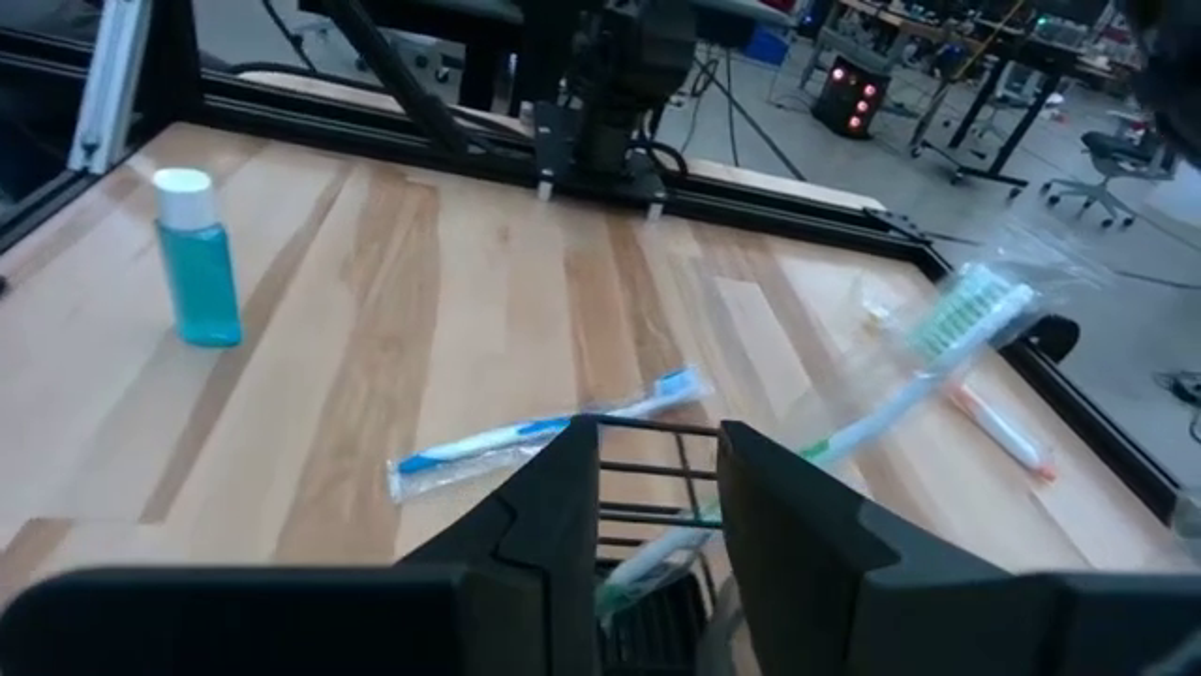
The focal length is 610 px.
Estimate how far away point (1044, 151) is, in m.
5.095
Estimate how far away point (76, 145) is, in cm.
41.0
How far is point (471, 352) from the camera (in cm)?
36.7
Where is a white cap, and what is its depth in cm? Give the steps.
Position in the image: (181, 184)
Edge pixels: (180, 168), (189, 229)
Apparent size = √((189 − 180)² + (229 − 168)²) = 62 px
Actual size ≈ 2.8 cm
Depth = focal length × actual size / apparent size = 610 × 2.8 / 62 = 27.5 cm
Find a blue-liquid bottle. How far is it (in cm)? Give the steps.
Position in the image: (194, 241)
Edge pixels: (166, 262), (229, 252)
Apparent size = √((229 − 166)² + (262 − 252)²) = 64 px
Actual size ≈ 2.8 cm
Depth = focal length × actual size / apparent size = 610 × 2.8 / 64 = 26.7 cm
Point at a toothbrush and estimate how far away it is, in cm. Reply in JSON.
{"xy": [986, 301], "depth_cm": 15.6}
